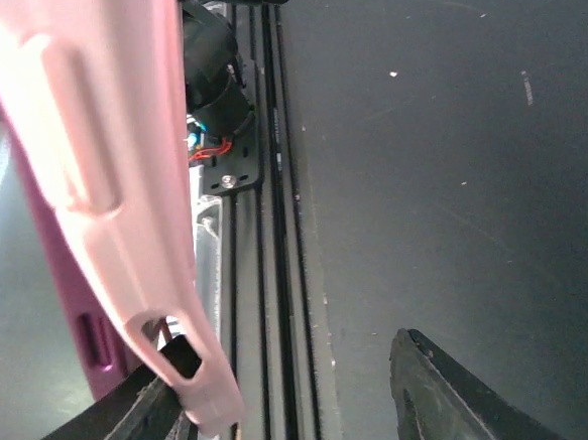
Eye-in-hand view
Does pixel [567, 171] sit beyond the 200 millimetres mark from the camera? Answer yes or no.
Yes.
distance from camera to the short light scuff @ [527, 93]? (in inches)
The depth is 14.3 inches.
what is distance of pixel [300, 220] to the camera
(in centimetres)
39.1 centimetres, roughly.
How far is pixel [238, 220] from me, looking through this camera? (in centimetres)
Somewhere near 41.5 centimetres.
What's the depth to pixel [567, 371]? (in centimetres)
The depth is 26.1 centimetres.
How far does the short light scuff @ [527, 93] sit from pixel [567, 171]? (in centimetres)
Best guess: 9.0 centimetres.
